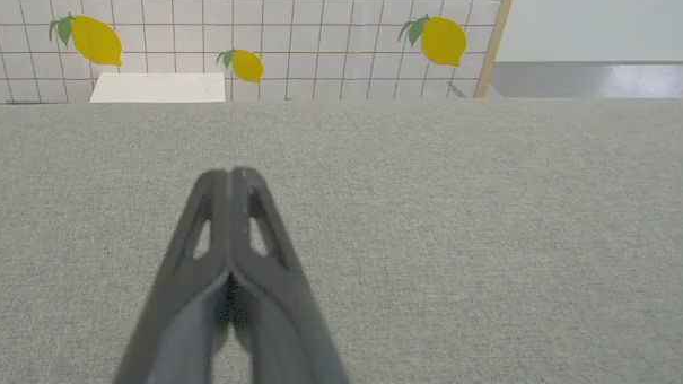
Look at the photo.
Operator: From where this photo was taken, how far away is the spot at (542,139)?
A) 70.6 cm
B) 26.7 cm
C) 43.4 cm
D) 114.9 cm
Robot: C
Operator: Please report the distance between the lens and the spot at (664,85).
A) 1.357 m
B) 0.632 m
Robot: A
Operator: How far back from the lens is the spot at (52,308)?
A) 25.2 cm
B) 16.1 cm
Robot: A
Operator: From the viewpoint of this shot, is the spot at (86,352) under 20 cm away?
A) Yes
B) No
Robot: B
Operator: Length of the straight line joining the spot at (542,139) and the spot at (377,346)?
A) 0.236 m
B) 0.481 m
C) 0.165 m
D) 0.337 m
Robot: A
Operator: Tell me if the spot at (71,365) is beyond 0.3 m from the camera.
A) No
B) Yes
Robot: A
